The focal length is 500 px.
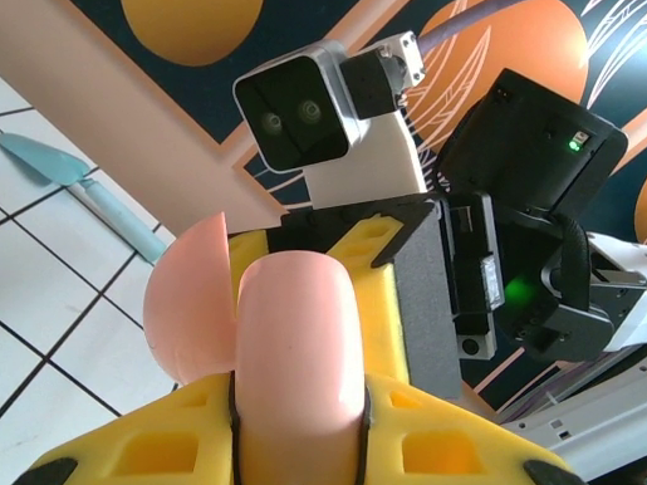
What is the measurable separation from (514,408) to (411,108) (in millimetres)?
458

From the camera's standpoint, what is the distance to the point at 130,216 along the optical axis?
1.682 ft

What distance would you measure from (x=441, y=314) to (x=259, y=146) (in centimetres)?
9.8

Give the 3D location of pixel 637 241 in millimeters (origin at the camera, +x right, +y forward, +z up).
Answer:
(437, 717, 1)

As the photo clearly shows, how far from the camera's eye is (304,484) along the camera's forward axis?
0.232 ft

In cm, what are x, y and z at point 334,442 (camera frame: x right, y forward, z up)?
(0.1, 7.1, -2.8)

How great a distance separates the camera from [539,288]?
10.40 inches

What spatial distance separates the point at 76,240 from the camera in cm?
45.3

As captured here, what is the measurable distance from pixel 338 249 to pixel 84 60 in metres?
0.592

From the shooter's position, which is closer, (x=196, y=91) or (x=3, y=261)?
(x=3, y=261)

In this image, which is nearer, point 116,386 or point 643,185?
point 116,386

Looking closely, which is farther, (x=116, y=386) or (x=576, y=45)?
(x=576, y=45)

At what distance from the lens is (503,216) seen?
23.9 centimetres

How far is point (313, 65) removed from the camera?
17.2cm

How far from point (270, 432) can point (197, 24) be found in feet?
2.020

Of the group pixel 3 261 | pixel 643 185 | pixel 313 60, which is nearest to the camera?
pixel 313 60

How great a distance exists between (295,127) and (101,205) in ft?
1.261

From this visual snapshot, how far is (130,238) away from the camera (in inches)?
20.19

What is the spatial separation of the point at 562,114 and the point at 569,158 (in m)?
0.021

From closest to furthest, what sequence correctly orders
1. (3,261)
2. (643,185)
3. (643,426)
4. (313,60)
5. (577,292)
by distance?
(313,60), (577,292), (3,261), (643,426), (643,185)

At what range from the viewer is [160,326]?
13.1 cm

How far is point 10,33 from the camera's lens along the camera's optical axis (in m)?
0.581

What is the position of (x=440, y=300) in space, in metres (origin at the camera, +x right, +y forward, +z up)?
(0.034, 0.149, -0.017)
